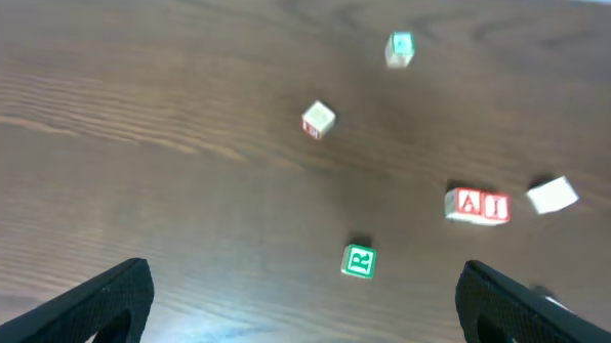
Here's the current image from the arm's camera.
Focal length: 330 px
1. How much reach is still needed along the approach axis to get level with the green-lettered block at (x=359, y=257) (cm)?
20.1 cm
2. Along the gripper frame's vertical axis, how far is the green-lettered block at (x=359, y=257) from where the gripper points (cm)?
17.8 cm down
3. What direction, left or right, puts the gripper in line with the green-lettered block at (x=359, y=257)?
Right
